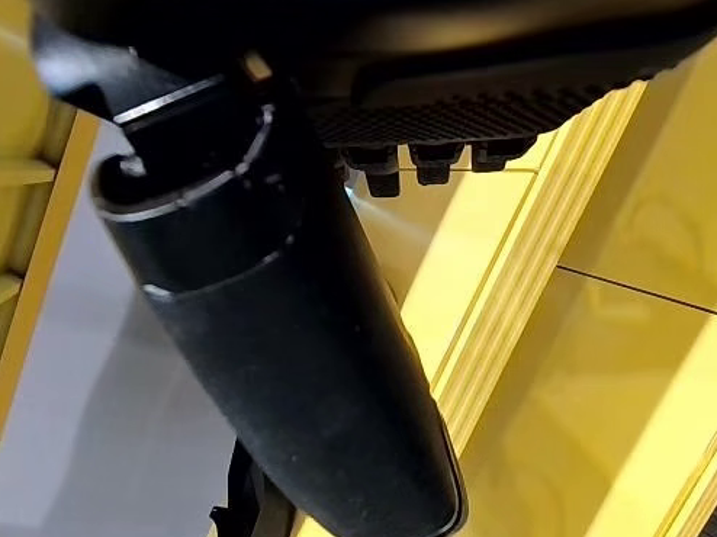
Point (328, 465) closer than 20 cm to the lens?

yep

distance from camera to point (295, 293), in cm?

7.2 cm

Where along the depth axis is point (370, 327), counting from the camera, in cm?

8.1 cm

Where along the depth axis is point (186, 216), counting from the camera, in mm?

66 mm

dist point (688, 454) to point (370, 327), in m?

0.605 m

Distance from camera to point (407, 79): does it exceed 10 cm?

nope

